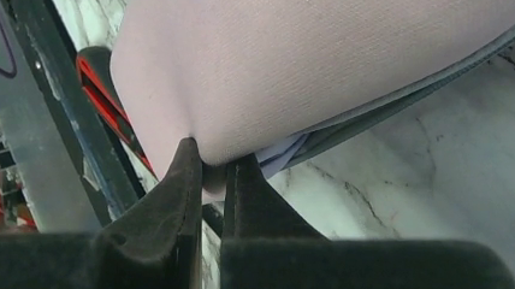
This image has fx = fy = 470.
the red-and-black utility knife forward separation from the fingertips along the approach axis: 135 mm.
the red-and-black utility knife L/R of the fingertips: Left.
